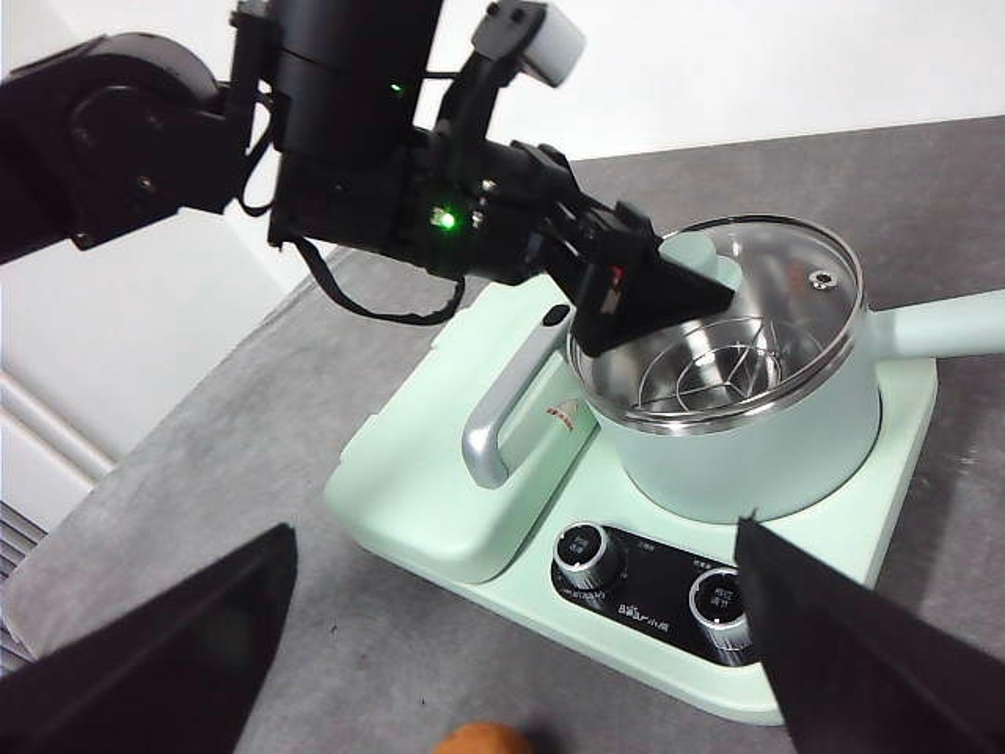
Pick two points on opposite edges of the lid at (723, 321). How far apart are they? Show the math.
Physical size ≈ 15.0 cm
Endpoints: (579, 377), (859, 269)
Apparent size = sqrt((859 - 579)^2 + (377 - 269)^2) = 300 px
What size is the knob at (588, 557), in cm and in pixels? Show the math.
Physical size ≈ 3.8 cm
Endpoints: (562, 531), (611, 580)
Apparent size = sqrt((611 - 562)^2 + (580 - 531)^2) = 69 px
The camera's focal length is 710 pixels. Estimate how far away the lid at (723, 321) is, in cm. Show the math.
Depth = focal length * physical size / apparent size = 710 * 15.0 / 300 = 35.5 cm
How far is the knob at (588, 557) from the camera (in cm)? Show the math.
Depth = focal length * physical size / apparent size = 710 * 3.8 / 69 = 39.1 cm
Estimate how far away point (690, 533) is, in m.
0.396
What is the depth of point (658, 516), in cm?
41.3
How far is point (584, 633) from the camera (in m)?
0.382
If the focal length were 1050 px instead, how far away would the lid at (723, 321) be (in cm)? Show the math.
Depth = focal length * physical size / apparent size = 1050 * 15.0 / 300 = 52.5 cm
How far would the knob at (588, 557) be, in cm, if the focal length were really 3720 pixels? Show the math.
Depth = focal length * physical size / apparent size = 3720 * 3.8 / 69 = 204.9 cm
